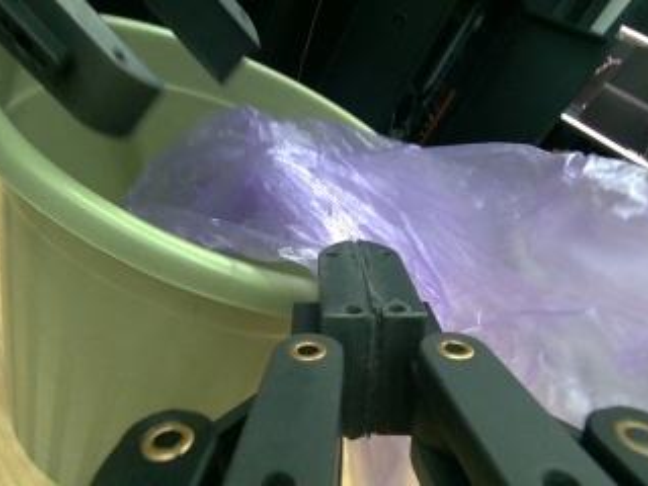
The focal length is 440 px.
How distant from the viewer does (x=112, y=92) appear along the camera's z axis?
0.108 m

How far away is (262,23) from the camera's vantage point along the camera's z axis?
1.404 m

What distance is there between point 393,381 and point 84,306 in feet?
0.380

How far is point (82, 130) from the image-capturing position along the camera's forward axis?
0.234 metres

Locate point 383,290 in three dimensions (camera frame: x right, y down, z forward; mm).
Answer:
(12, 9, 87)

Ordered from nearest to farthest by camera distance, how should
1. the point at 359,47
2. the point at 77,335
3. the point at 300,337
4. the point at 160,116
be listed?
1. the point at 300,337
2. the point at 77,335
3. the point at 160,116
4. the point at 359,47

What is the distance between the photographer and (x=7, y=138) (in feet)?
0.394

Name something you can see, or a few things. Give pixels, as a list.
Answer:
- bag [515, 244]

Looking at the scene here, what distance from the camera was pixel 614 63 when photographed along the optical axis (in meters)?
1.552

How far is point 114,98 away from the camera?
10.9 cm

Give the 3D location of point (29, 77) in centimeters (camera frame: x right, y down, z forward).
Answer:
(-12.8, -7.2, 18.8)

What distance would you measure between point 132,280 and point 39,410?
0.113 m

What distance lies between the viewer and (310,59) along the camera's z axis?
154.4 cm

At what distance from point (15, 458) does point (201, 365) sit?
6.16 inches

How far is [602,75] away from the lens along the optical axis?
1574 mm

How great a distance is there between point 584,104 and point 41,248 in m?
1.875

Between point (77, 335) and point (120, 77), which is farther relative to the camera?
point (77, 335)
